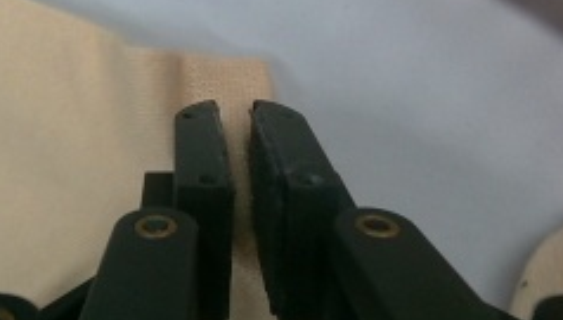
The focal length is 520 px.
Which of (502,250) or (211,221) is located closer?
(211,221)

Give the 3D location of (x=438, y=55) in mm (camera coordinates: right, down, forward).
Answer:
(34, -24, 121)

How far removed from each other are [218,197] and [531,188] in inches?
2.83

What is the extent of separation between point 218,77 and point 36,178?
0.045m

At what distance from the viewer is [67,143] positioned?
0.105m

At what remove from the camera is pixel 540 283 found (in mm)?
104

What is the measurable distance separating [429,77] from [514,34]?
2.0cm

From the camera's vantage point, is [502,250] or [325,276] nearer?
[325,276]

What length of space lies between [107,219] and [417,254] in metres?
0.059

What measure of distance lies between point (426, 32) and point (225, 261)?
0.075 metres

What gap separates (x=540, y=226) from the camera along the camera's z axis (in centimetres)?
11.5

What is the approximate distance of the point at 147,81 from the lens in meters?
0.105

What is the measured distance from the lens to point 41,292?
9.6cm

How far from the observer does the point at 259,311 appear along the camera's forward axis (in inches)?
3.64

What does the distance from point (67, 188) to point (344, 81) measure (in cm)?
6.6

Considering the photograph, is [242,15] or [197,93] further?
[242,15]

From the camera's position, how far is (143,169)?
100mm

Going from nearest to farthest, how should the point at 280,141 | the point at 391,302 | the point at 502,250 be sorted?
the point at 391,302 → the point at 280,141 → the point at 502,250

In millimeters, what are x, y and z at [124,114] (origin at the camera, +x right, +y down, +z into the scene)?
(-33, -9, 103)

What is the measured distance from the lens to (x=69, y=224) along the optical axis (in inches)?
3.95

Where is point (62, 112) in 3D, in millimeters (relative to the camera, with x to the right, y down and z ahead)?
(-48, -10, 106)

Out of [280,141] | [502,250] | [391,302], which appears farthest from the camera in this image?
[502,250]

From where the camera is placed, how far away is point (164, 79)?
105 millimetres
